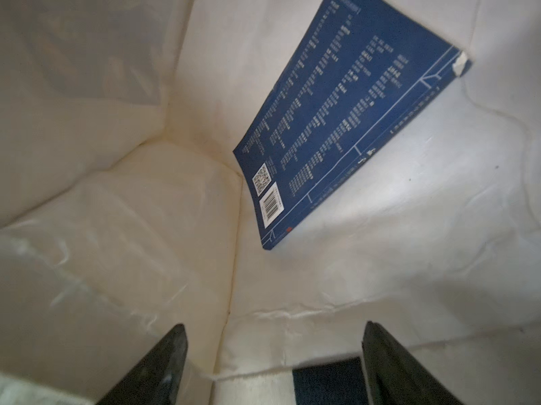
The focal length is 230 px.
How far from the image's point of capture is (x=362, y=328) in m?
0.13

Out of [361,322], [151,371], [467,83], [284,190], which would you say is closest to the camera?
[151,371]

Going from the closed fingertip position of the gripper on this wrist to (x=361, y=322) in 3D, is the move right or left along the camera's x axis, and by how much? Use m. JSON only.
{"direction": "right", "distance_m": 0.049}

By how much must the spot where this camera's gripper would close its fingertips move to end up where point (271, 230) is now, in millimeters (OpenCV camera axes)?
(-4, -27, 117)

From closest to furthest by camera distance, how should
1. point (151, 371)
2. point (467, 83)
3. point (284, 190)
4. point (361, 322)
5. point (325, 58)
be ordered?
1. point (151, 371)
2. point (467, 83)
3. point (361, 322)
4. point (325, 58)
5. point (284, 190)

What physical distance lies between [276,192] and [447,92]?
13.8 cm

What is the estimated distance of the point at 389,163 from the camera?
0.419 ft

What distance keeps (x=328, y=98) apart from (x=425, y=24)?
6.3cm

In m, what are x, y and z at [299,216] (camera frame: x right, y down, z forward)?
(0.024, 0.011, 0.188)

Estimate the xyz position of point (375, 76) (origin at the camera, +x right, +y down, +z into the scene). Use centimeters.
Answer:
(6.1, -6.8, 13.0)

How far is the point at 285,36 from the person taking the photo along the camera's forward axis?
0.580 feet

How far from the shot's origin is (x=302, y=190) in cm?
18.6

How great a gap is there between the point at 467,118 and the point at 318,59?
0.342 ft

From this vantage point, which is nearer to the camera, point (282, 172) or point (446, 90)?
point (446, 90)

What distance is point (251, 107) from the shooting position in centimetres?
22.8

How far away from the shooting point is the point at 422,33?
10.8cm

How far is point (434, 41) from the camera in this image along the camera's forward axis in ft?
0.34

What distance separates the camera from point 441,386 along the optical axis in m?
0.06

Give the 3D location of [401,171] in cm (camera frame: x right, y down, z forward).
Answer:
(7.2, -1.6, 12.3)

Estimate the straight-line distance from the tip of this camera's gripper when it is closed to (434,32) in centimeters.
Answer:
14.6

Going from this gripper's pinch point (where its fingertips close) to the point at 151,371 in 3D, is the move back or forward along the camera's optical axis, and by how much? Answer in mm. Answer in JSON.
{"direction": "back", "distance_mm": 25}

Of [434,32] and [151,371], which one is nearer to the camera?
[151,371]

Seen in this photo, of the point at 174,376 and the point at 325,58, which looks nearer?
the point at 174,376

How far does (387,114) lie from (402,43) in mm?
33

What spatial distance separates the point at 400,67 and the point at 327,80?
0.05 metres

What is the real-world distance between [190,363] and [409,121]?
19.5 centimetres

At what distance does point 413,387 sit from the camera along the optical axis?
0.06 meters
